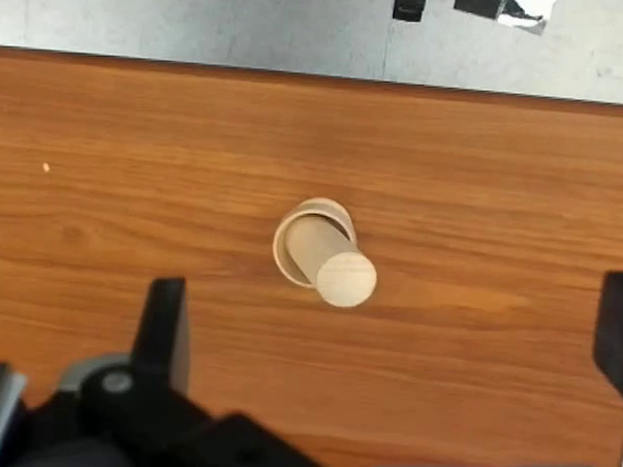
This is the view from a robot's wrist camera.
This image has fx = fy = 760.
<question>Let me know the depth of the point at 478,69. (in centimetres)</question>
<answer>116.5</answer>
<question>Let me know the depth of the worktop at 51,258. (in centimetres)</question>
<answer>52.1</answer>
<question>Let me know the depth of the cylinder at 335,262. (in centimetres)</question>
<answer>38.7</answer>
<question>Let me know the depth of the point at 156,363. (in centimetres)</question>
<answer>12.0</answer>
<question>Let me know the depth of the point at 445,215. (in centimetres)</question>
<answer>49.2</answer>
